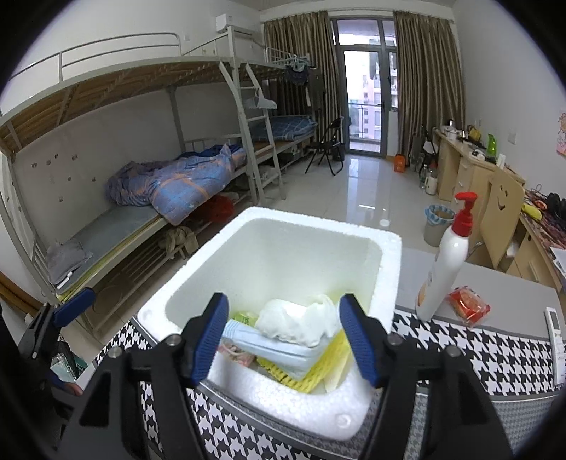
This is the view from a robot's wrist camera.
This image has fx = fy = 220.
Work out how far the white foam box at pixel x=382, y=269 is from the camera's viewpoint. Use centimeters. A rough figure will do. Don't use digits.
sixteen centimetres
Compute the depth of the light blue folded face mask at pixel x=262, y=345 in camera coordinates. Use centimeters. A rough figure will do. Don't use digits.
seventeen centimetres
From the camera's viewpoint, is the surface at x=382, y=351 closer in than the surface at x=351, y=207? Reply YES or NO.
YES
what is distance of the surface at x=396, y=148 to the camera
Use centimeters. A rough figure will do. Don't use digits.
three hundred three centimetres
